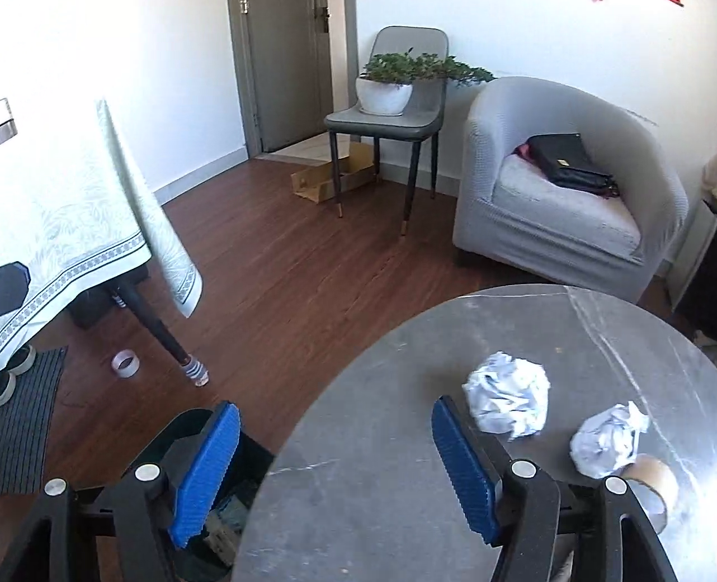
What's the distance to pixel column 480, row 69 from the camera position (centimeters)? About 107.6 cm
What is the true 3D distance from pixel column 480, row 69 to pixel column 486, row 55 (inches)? About 6.0 in
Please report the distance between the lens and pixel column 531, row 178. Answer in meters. About 0.928 m
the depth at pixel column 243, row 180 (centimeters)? About 184.1 cm
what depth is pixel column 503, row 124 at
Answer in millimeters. About 868 mm
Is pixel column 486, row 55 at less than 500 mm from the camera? No
